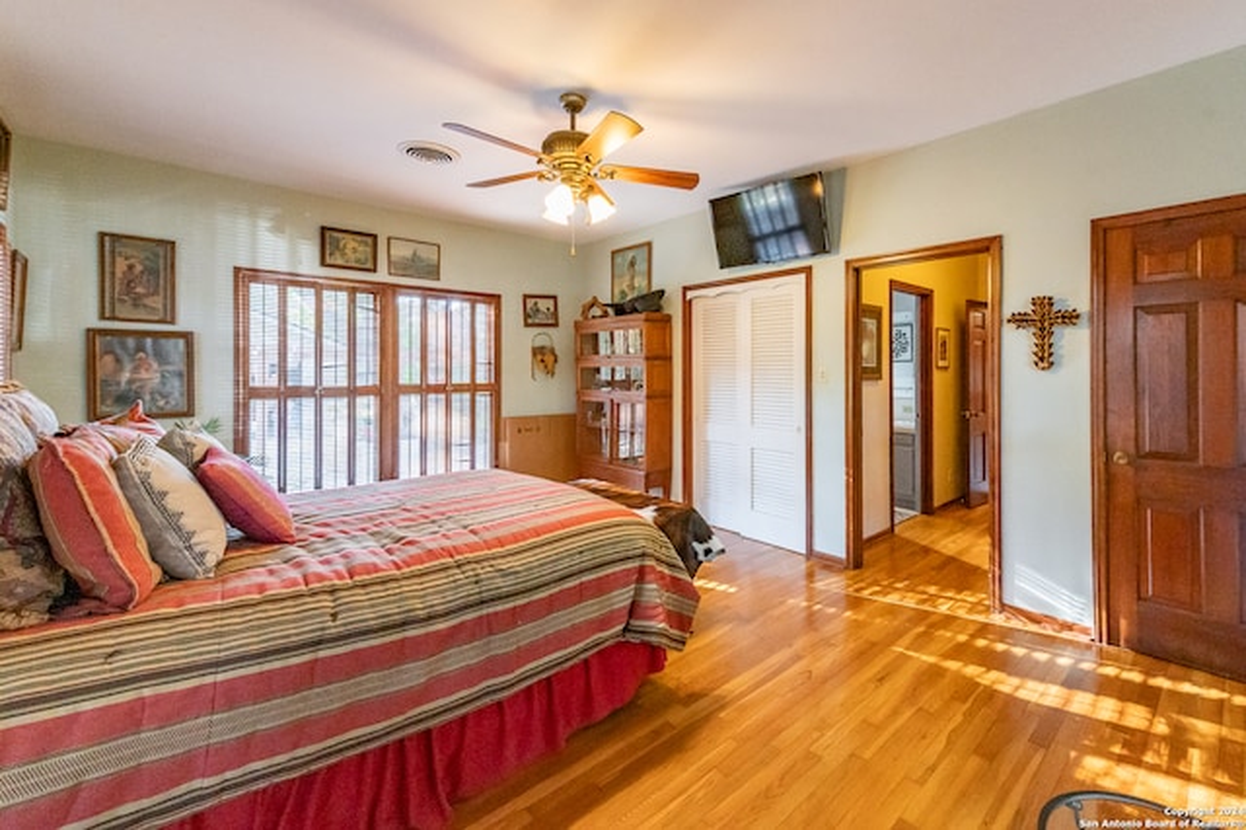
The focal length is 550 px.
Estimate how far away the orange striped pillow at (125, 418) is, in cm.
213.7
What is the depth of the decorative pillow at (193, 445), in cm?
181.9
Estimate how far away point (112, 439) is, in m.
1.765
